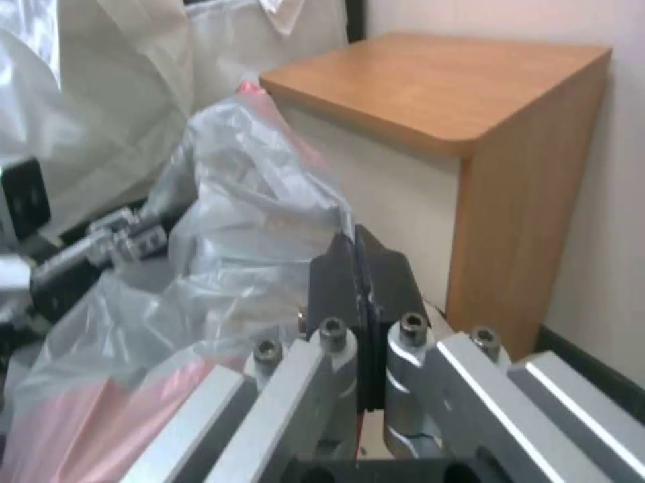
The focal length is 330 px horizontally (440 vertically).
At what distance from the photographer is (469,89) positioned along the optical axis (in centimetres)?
38.3

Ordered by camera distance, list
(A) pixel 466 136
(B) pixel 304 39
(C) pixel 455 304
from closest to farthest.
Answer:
(A) pixel 466 136 → (C) pixel 455 304 → (B) pixel 304 39

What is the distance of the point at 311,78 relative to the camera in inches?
19.99

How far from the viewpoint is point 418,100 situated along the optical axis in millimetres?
379

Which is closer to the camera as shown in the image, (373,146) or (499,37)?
(373,146)

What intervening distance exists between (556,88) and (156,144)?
1.769ft

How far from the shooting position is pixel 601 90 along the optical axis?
17.61 inches

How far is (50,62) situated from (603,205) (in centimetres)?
76.6

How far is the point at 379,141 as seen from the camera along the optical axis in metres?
0.38

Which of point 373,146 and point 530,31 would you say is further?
point 530,31

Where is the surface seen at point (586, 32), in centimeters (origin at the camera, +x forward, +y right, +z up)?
(45.2, 37.0, 22.0)

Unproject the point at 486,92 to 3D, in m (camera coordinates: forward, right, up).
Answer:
(0.368, 0.186, 0.127)

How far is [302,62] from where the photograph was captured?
0.59 meters

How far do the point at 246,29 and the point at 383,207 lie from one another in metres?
0.38

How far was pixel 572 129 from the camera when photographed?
423 mm

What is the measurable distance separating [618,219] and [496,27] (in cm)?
29.6

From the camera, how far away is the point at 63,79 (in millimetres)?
397

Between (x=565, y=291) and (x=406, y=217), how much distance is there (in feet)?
1.34

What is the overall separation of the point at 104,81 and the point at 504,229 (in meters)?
0.53

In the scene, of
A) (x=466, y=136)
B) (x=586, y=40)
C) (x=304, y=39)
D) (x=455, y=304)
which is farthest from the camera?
(x=304, y=39)

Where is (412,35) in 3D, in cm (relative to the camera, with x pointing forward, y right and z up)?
(64.2, 17.7, 30.6)

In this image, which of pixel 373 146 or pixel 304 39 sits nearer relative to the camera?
pixel 373 146

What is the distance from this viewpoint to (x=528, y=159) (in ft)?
1.21
